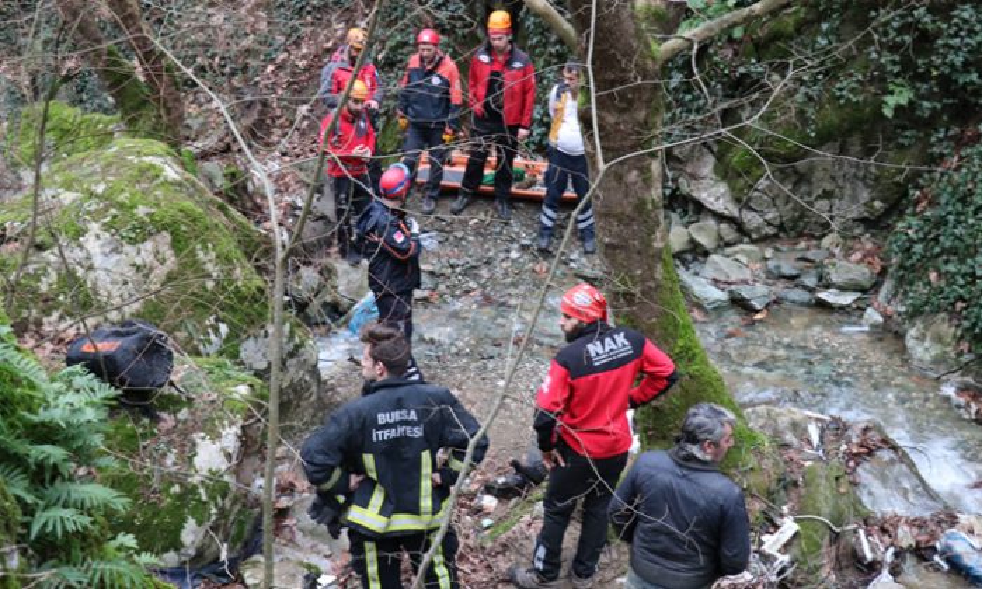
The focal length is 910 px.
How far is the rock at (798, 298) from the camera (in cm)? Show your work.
Opposite edges: (777, 291), (815, 301)
Real span ≈ 40.9 cm
Span in pixels = √((815 − 777)² + (301 − 291)²) = 39 px
Distance = focal length × real span ÷ span in pixels = 910 × 40.9 ÷ 39 = 954.3 cm
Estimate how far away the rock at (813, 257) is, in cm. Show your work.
Opposite edges: (797, 256), (829, 255)
Real span ≈ 34.4 cm
Span in pixels = √((829 − 797)² + (256 − 255)²) = 32 px
Distance = focal length × real span ÷ span in pixels = 910 × 34.4 ÷ 32 = 978.2 cm
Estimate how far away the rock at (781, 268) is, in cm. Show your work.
Opposite edges: (766, 266), (802, 270)
Real span ≈ 39.3 cm
Span in pixels = √((802 − 766)² + (270 − 266)²) = 36 px
Distance = focal length × real span ÷ span in pixels = 910 × 39.3 ÷ 36 = 993.4 cm
